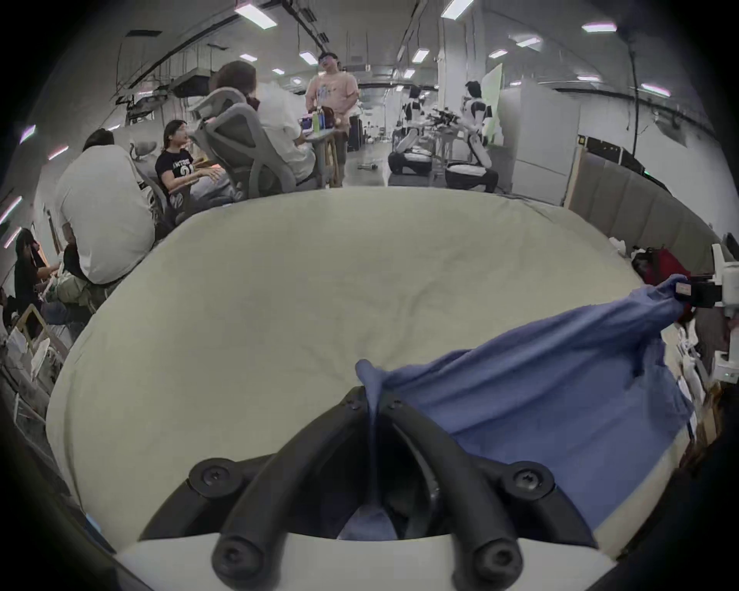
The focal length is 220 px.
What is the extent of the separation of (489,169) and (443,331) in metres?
3.06

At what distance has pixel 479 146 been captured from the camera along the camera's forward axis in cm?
221.5

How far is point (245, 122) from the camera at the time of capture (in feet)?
1.93

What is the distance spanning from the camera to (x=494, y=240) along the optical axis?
0.47 meters

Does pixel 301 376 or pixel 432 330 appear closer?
pixel 301 376

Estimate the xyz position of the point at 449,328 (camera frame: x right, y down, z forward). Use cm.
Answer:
(10.6, 4.4, 28.0)

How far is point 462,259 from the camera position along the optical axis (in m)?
0.41

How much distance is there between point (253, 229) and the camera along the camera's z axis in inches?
22.05

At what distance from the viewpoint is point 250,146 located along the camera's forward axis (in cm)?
71.8

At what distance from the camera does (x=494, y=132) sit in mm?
2354

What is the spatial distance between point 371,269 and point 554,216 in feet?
2.90

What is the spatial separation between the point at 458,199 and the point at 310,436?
831 millimetres

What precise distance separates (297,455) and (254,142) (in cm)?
106.4

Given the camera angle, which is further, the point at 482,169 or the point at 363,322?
the point at 482,169

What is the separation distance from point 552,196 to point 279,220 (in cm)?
364.4

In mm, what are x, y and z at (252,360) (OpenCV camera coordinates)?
(-150, 82, 247)

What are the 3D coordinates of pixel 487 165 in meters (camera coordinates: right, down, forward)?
(1.587, -1.778, 2.356)

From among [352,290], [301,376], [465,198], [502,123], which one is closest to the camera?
[301,376]

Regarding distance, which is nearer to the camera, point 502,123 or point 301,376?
point 301,376

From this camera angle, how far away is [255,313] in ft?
1.01

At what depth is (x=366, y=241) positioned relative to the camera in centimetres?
46.5

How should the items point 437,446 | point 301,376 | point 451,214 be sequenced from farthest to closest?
point 451,214 > point 301,376 > point 437,446

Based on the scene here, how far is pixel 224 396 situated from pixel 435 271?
14.73 inches
